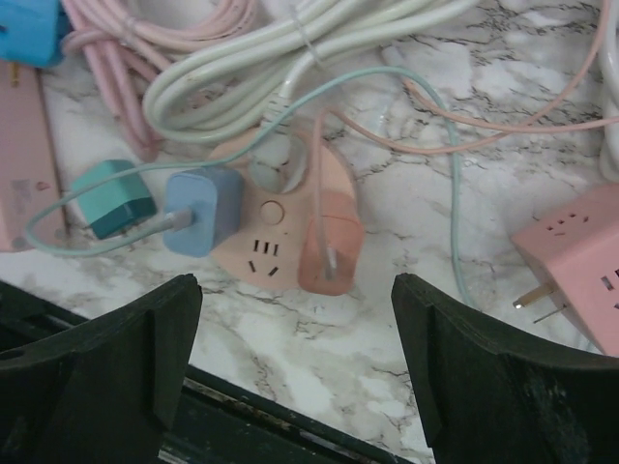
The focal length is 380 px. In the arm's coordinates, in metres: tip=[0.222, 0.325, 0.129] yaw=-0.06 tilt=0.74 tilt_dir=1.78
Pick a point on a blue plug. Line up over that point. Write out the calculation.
Blue plug: pixel (33, 24)
Going straight down, the gripper lands at: (316, 264)
Offset right in the picture ≈ -0.170 m
Offset up in the picture ≈ 0.130 m
Picture right, in the arm's axes = (cos(yaw), sin(yaw)) = (cos(-0.06), sin(-0.06)) = (0.998, -0.060)
Picture up, in the arm's axes = (-sin(yaw), cos(yaw)) = (0.060, 0.998)
Move = offset right × picture right + offset up × picture up = -0.170 × (0.998, -0.060) + 0.130 × (0.060, 0.998) = (-0.162, 0.140) m
New position = tip + move = (0.222, 0.325) + (-0.162, 0.140) = (0.060, 0.465) m
Length of the move = √((-0.162)² + 0.140²) = 0.214 m
Lined up to begin with (within 0.02 m)? 0.214 ≥ 0.02, so no
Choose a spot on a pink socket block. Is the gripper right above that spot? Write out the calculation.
Pink socket block: pixel (571, 250)
Going straight down, the gripper lands at: (316, 264)
Offset right in the picture ≈ 0.116 m
Offset up in the picture ≈ 0.006 m
Picture right, in the arm's axes = (cos(yaw), sin(yaw)) = (cos(-0.06), sin(-0.06)) = (0.998, -0.060)
Picture up, in the arm's axes = (-sin(yaw), cos(yaw)) = (0.060, 0.998)
Move = offset right × picture right + offset up × picture up = 0.116 × (0.998, -0.060) + 0.006 × (0.060, 0.998) = (0.116, -0.001) m
New position = tip + move = (0.222, 0.325) + (0.116, -0.001) = (0.338, 0.324) m
Length of the move = √(0.116² + (-0.001)²) = 0.116 m
Lined up (within 0.02 m)? 0.116 ≥ 0.02, so no
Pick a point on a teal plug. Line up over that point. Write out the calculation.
Teal plug: pixel (121, 203)
Going straight down, the gripper lands at: (316, 264)
Offset right in the picture ≈ -0.145 m
Offset up in the picture ≈ 0.024 m
Picture right, in the arm's axes = (cos(yaw), sin(yaw)) = (cos(-0.06), sin(-0.06)) = (0.998, -0.060)
Picture up, in the arm's axes = (-sin(yaw), cos(yaw)) = (0.060, 0.998)
Move = offset right × picture right + offset up × picture up = -0.145 × (0.998, -0.060) + 0.024 × (0.060, 0.998) = (-0.143, 0.033) m
New position = tip + move = (0.222, 0.325) + (-0.143, 0.033) = (0.079, 0.358) m
Length of the move = √((-0.143)² + 0.033²) = 0.147 m
Lined up to begin with (within 0.02 m)? 0.147 ≥ 0.02, so no
